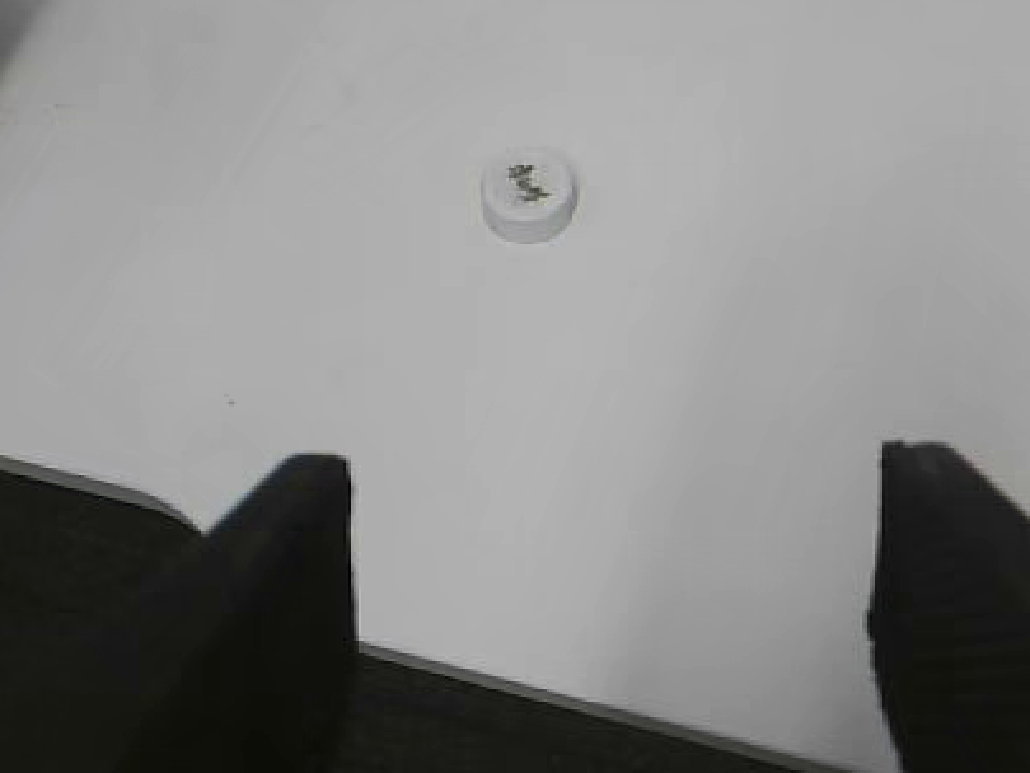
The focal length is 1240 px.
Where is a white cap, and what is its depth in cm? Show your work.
Pixel: (530, 189)
Opposite edges: (481, 195), (576, 195)
Span in the image = 576 - 481 = 95 px
Real span ≈ 3.0 cm
Depth = focal length × real span / span in the image = 1240 × 3.0 / 95 = 39.2 cm
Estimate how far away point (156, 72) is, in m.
0.429
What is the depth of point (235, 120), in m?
0.420
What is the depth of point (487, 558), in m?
0.350
